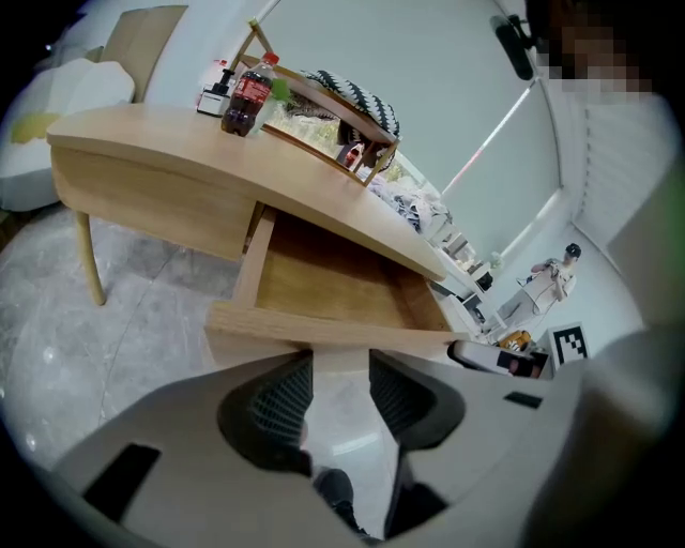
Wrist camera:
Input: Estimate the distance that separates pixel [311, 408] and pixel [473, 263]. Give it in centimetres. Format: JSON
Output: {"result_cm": 249.7}
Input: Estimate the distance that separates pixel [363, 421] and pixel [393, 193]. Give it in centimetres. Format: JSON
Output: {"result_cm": 145.0}
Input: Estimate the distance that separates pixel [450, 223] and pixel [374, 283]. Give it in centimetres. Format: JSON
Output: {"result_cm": 126.7}
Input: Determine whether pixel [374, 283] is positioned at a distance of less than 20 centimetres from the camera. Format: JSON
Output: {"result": false}
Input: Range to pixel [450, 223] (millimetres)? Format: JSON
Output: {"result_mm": 1165}
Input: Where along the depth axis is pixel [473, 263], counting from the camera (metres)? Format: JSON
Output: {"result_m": 1.881}
